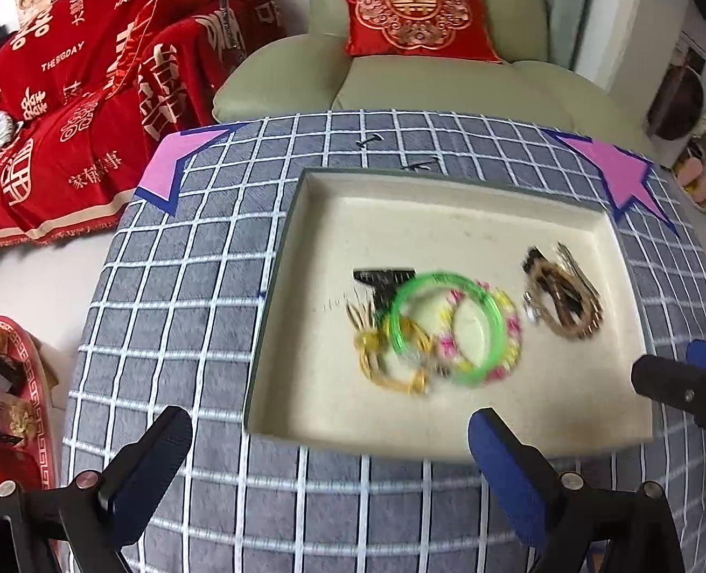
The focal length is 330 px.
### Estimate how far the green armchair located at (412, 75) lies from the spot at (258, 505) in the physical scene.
74.5 cm

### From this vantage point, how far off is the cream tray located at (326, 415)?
17.2 cm

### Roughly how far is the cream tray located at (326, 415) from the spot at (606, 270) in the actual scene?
24.7 cm

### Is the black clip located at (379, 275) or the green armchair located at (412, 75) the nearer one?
the black clip

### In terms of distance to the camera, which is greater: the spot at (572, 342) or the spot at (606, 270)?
the spot at (606, 270)

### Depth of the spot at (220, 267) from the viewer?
22.7 cm

